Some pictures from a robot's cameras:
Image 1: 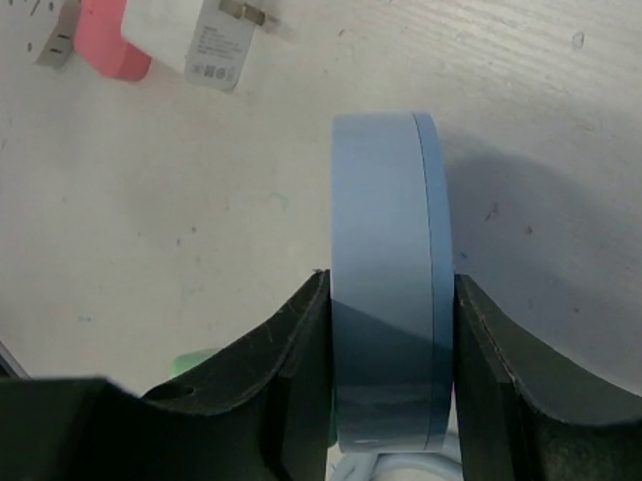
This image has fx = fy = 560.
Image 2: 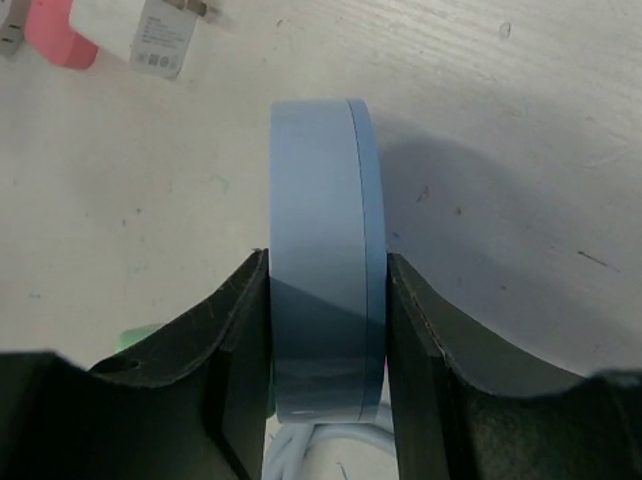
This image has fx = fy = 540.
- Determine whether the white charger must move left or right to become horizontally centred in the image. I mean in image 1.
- Right
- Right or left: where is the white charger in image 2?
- Left
